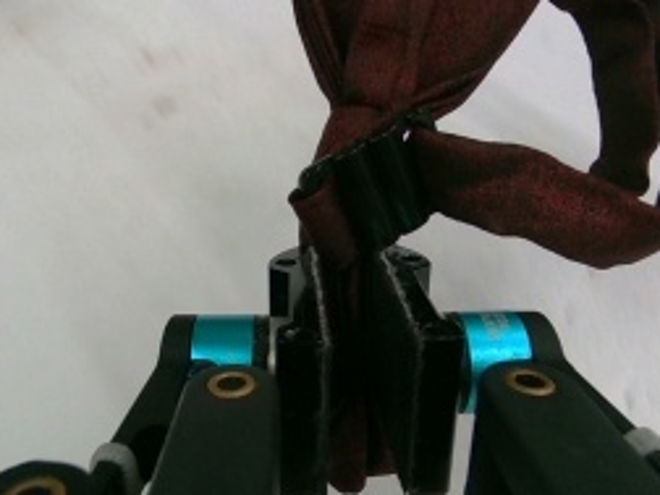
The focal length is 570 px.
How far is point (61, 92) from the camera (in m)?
0.23
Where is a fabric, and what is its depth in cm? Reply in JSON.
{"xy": [409, 24], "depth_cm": 9.2}
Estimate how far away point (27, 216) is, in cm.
20.1
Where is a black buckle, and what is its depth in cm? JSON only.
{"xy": [373, 168], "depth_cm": 9.1}
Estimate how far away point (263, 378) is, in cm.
7.0
